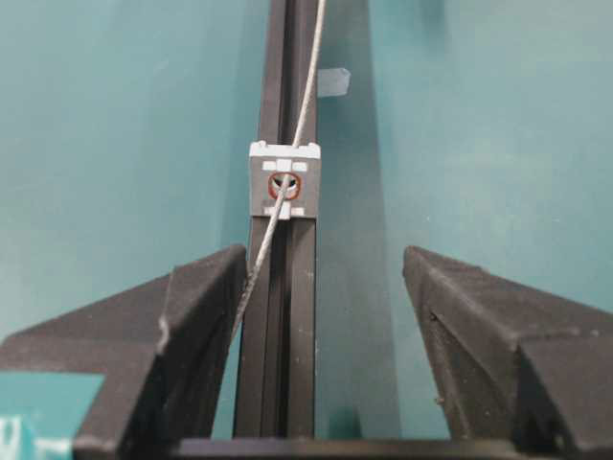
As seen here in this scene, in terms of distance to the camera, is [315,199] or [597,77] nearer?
[315,199]

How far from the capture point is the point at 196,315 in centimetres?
9.9

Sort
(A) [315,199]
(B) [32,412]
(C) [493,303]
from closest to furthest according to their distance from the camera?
(B) [32,412] → (C) [493,303] → (A) [315,199]

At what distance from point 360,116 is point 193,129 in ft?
0.229

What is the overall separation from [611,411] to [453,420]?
0.060 metres

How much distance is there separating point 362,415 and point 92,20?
21.8 centimetres

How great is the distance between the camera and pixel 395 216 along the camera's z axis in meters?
0.234

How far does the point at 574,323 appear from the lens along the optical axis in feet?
0.290

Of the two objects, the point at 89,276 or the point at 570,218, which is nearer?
the point at 89,276

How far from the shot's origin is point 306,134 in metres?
0.202

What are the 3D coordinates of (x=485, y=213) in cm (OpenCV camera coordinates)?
(6.9, -1.0, 23.7)

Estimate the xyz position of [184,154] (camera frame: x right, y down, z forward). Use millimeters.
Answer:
(-47, -33, 246)

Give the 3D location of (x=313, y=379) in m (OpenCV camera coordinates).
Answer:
(0.003, 0.035, 0.156)

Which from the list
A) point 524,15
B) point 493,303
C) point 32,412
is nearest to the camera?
point 32,412

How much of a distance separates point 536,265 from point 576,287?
0.015 m

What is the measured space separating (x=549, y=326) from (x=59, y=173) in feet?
0.657

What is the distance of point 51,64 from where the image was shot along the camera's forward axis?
27.1 centimetres

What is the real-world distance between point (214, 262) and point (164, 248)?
9.8 centimetres

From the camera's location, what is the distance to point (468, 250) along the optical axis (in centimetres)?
22.6

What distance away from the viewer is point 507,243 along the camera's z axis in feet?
0.751

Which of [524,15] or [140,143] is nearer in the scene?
[140,143]

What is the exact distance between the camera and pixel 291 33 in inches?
9.61

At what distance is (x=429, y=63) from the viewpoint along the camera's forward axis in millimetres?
285
